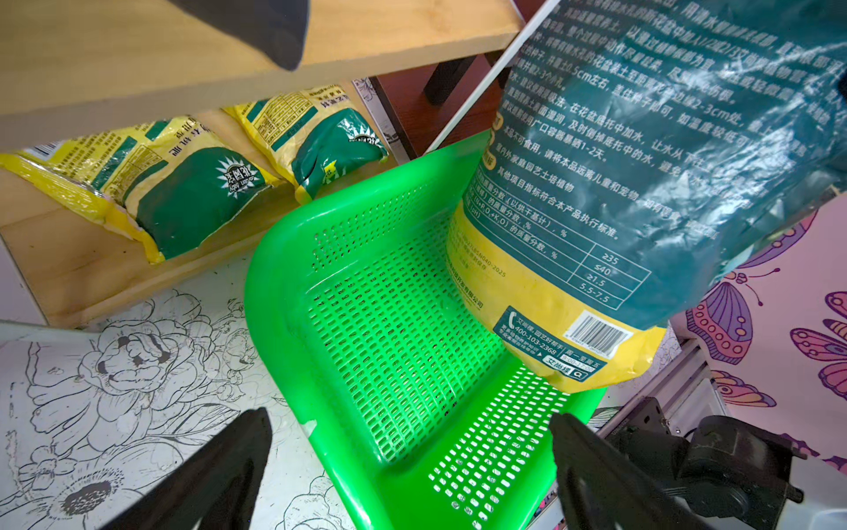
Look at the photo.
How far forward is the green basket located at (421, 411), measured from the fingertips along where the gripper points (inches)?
approx. 5.6 inches
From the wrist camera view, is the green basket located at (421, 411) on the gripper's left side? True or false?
false
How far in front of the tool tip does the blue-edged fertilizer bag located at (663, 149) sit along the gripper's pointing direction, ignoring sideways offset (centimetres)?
approx. 9.5 centimetres
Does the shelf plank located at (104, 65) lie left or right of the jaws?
left
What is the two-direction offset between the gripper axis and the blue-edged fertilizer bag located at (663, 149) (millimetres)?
right: 128 millimetres, up: 67 millimetres
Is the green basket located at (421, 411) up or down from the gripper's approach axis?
down
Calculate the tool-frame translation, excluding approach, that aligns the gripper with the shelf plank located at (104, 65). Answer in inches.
left: 3.2 inches, up: 3.8 inches
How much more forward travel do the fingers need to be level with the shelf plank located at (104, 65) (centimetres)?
approx. 3.0 centimetres
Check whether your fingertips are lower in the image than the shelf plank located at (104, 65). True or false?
true
